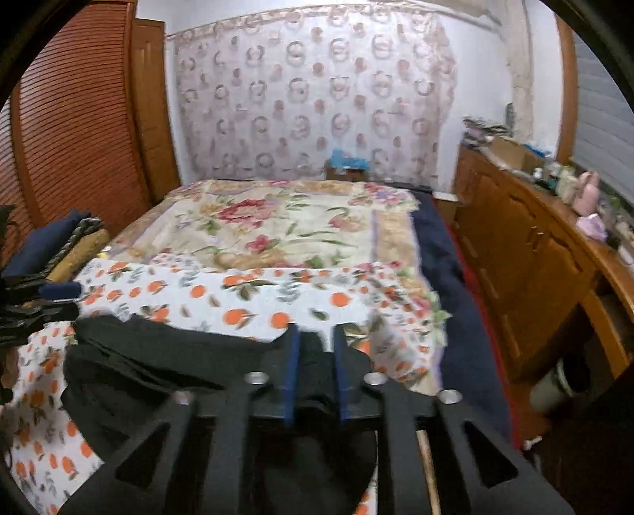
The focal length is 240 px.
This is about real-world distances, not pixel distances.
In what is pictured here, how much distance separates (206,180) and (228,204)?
0.44 metres

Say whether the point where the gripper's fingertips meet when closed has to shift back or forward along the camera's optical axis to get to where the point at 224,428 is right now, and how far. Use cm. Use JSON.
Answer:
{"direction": "back", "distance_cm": 7.4}

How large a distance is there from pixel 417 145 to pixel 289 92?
105.4cm

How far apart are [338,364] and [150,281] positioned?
0.31 meters

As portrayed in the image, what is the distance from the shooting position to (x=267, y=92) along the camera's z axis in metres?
1.54

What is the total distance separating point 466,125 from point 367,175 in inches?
35.68

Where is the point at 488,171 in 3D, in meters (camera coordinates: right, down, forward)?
(1.065, -0.627, 1.178)

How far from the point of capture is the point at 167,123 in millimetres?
1604

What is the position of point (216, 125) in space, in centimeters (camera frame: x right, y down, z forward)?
(-85.3, -126.3, 174.8)

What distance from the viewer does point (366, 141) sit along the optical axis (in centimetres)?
169.2

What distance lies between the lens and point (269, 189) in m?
1.24

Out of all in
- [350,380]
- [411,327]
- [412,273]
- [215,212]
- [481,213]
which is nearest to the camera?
[350,380]

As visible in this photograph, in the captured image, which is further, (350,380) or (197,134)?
(197,134)

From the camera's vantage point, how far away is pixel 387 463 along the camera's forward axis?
46 mm

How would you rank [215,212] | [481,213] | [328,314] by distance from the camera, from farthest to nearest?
[481,213] > [215,212] > [328,314]

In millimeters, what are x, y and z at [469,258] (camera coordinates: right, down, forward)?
(1041, -95, 1468)

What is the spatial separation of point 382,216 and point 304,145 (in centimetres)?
116.3

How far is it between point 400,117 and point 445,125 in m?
0.36

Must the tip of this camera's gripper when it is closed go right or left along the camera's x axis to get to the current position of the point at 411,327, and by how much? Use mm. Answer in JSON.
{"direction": "right", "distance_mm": 214}

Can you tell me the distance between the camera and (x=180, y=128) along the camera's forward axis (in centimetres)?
176.2

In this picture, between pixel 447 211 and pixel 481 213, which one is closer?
pixel 481 213

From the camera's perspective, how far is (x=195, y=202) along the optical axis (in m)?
1.16

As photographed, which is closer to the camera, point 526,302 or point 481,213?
point 526,302

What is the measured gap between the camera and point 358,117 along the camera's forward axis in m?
1.60

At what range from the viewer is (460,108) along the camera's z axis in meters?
1.34

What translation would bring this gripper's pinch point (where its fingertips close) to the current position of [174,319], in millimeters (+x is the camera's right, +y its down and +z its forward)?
(-161, 17, 118)

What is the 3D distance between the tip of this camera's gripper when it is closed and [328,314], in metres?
0.13
